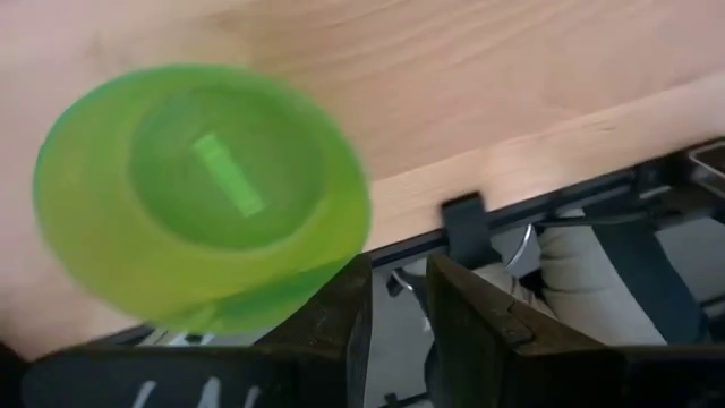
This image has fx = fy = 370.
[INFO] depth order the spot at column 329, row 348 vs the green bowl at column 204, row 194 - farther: the green bowl at column 204, row 194
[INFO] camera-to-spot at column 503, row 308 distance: 7.1 cm
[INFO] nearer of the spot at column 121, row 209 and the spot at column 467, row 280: the spot at column 467, row 280
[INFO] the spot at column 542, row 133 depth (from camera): 20.6 cm
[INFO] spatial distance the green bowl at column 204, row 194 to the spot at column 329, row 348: 14.4 cm
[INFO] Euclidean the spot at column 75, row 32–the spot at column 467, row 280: 16.4 cm
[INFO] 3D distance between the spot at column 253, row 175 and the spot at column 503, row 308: 13.8 cm
